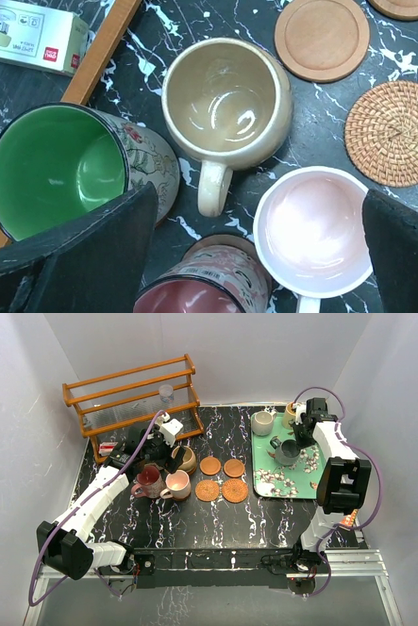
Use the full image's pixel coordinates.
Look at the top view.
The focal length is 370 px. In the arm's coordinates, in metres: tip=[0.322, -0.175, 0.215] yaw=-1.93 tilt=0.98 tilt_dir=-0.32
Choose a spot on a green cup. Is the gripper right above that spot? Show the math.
Green cup: pixel (56, 169)
Where the gripper would land: (269, 193)
Gap right in the picture ≈ -0.181 m
Gap up in the picture ≈ 0.018 m
Picture right, in the arm's axes = (cos(yaw), sin(yaw)) = (cos(-1.93), sin(-1.93)) = (-0.352, -0.936)
Picture up, in the arm's axes = (-sin(yaw), cos(yaw)) = (0.936, -0.352)
Move = gap right * picture right + gap up * picture up = -0.181 * (-0.352, -0.936) + 0.018 * (0.936, -0.352) = (0.081, 0.163) m
Target = tip + move = (0.322, -0.175) + (0.081, 0.163) = (0.403, -0.012) m
Distance to move = sqrt(0.081^2 + 0.163^2) = 0.182 m
Lined up (within 0.02 m)? 0.182 >= 0.02, so no
